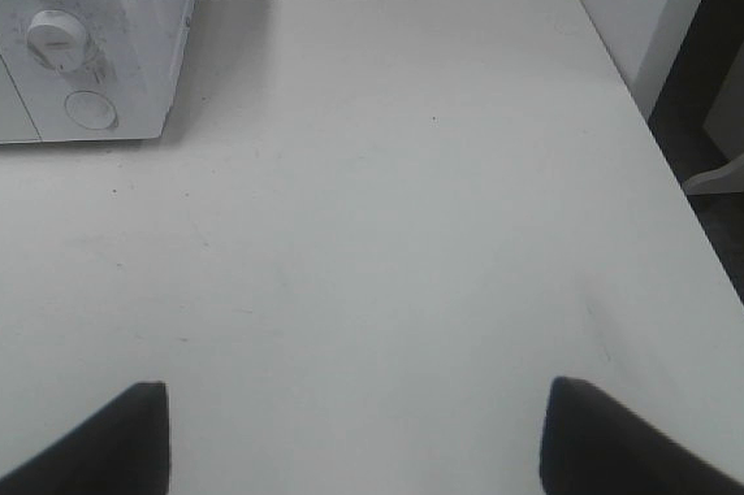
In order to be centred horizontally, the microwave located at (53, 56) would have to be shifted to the right.
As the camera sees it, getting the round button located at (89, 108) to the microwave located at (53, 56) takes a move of 2 mm left, 23 mm up and 53 mm back.
